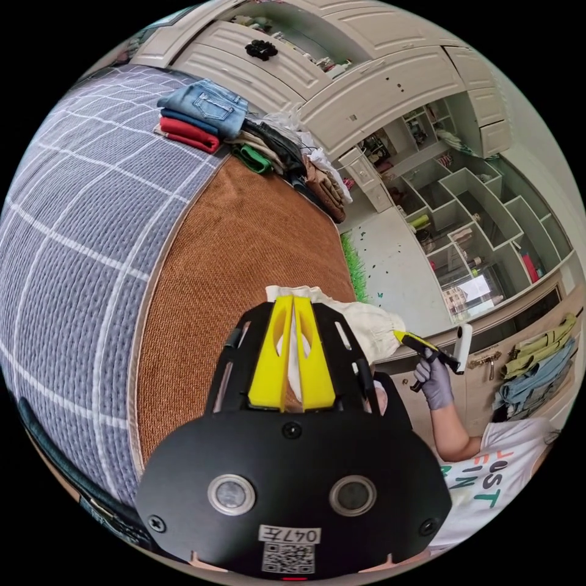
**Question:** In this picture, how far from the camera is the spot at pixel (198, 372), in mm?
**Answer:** 279 millimeters.

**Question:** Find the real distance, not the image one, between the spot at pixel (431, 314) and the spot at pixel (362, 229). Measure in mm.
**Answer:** 1714 millimeters.

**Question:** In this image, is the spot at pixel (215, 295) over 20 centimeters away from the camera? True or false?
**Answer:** True.

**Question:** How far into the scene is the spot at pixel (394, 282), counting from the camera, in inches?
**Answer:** 80.0 inches.

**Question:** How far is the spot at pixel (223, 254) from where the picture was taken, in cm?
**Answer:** 42.2 centimeters.

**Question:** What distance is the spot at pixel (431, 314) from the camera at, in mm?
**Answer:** 1602 millimeters.

